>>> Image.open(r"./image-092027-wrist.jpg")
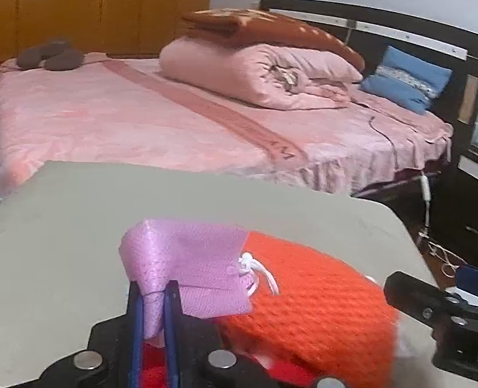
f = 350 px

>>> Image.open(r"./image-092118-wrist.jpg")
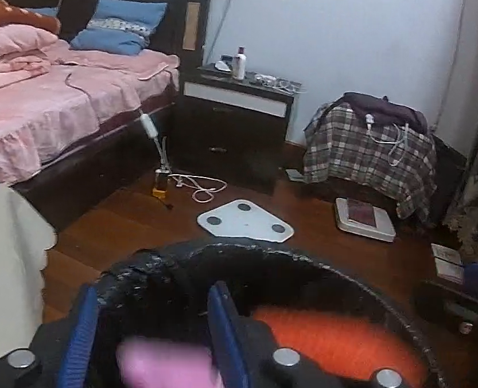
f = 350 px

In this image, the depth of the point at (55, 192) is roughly 1003 millimeters.
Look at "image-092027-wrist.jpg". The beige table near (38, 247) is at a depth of 312 millimeters.
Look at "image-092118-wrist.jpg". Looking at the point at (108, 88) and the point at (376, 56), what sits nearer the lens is the point at (108, 88).
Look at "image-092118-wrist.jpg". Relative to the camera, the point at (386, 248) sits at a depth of 1383 millimeters.
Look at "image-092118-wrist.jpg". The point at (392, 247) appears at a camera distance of 1405 millimeters.
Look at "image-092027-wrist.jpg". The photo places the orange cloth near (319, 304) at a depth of 223 millimeters.
